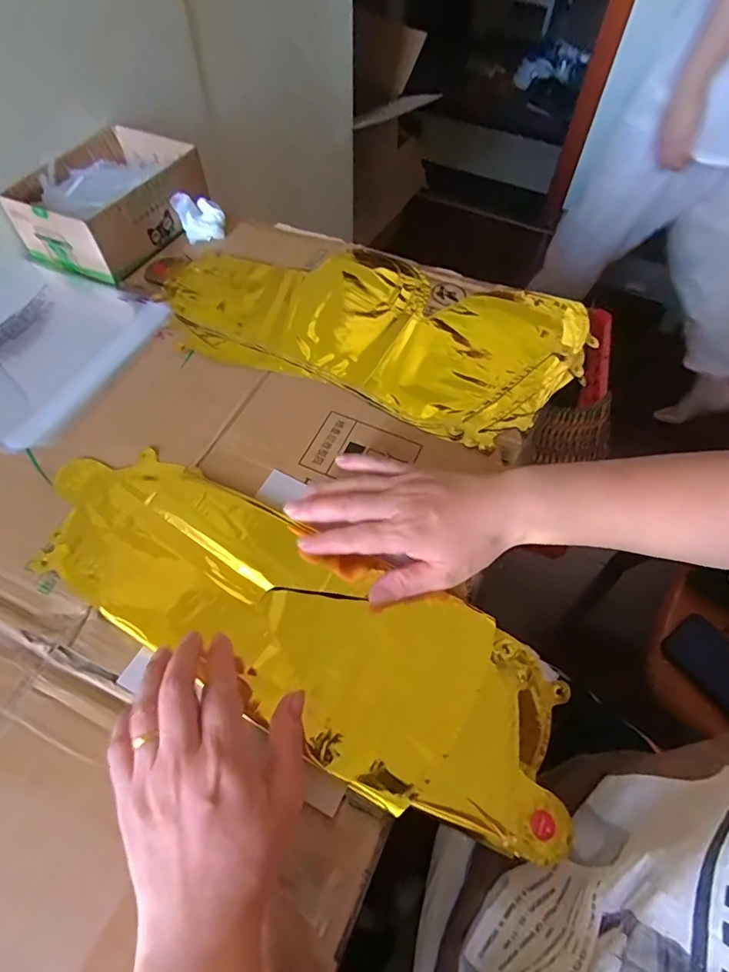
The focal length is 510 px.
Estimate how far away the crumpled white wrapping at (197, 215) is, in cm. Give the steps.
Edge pixels: (176, 215), (225, 215)
True span ≈ 5.6 cm
Span in pixels = 225 − 176 = 49 px
Distance = focal length × true span ÷ span in pixels = 510 × 5.6 ÷ 49 = 58.3 cm
